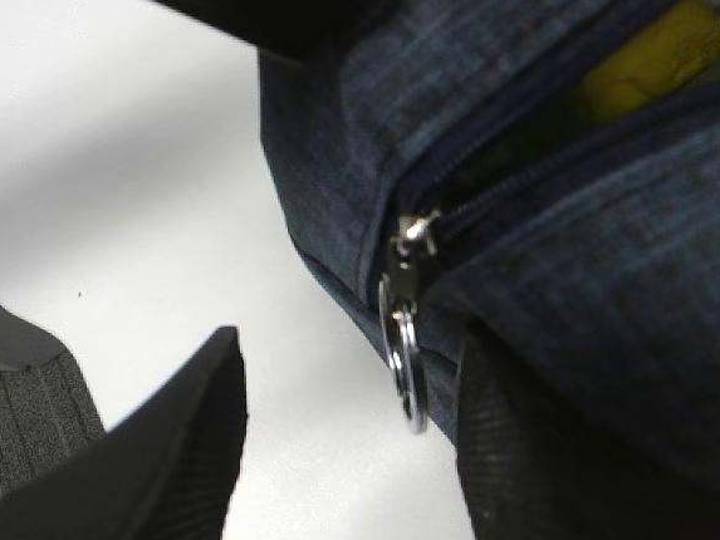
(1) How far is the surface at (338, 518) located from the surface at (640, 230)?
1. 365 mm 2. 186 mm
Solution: 2
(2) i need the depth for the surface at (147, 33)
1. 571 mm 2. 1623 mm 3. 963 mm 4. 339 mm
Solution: 4
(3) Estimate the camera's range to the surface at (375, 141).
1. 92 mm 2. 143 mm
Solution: 1
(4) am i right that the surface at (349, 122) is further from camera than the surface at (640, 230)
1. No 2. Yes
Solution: 2
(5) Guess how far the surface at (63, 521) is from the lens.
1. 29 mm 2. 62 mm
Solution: 2
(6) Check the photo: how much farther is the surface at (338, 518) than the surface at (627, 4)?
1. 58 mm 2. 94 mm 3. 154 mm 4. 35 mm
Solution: 3
